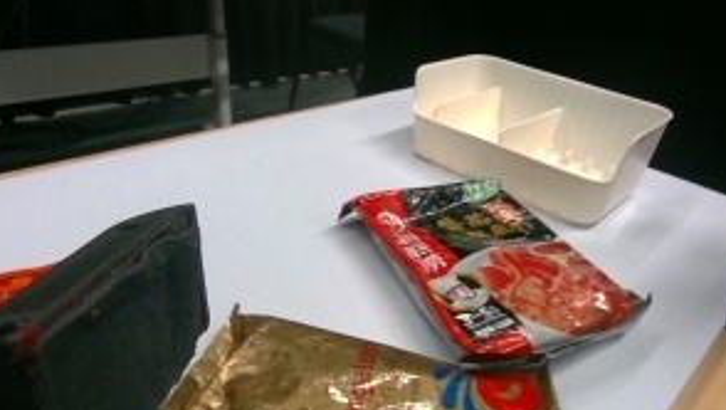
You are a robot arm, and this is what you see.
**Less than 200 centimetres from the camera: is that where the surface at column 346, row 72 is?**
nope

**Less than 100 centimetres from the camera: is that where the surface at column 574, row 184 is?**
yep

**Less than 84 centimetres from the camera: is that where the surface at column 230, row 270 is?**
yep

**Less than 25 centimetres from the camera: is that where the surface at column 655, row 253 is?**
nope

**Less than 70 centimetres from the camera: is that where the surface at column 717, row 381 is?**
yep

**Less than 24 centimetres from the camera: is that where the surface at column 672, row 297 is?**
nope

